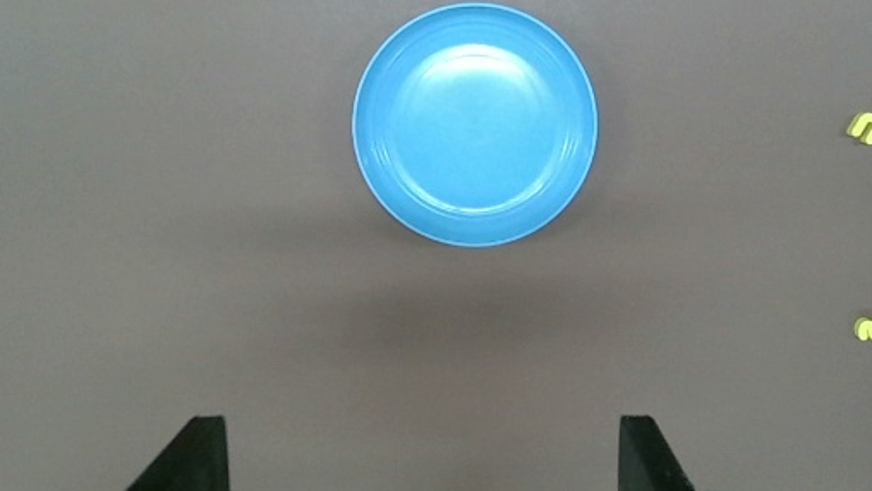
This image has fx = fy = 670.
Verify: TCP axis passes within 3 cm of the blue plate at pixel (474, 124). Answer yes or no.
No.
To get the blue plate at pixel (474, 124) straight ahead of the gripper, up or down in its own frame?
up
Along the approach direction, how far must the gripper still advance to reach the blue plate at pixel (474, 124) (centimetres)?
39.9
